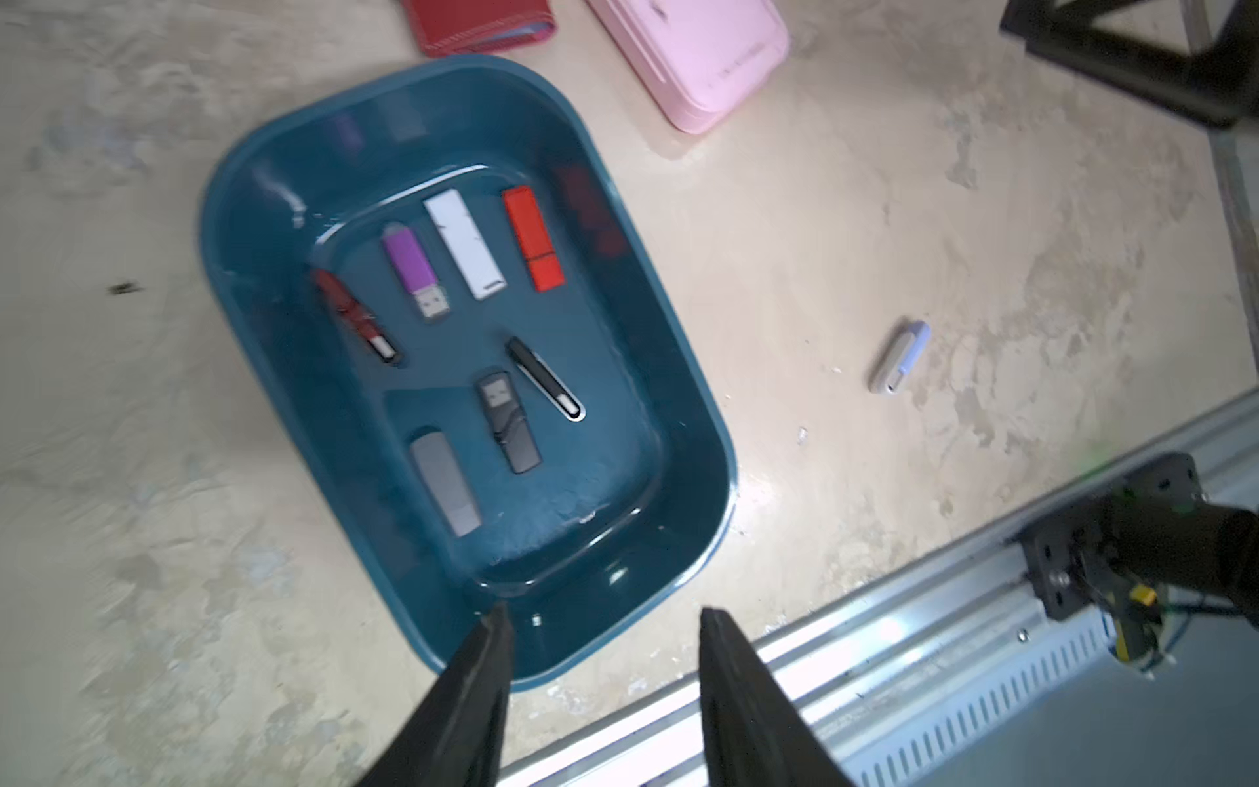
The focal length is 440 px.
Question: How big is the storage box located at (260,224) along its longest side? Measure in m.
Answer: It measures roughly 0.246 m.

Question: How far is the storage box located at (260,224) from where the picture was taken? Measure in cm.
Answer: Depth: 18.7 cm.

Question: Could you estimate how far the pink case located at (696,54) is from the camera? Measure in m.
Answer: 0.255 m.

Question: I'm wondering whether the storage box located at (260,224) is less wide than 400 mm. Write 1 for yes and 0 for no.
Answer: 1

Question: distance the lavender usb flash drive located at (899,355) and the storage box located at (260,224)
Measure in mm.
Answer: Best guess: 374 mm.

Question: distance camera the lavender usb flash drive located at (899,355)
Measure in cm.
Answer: Roughly 30.9 cm from the viewpoint.

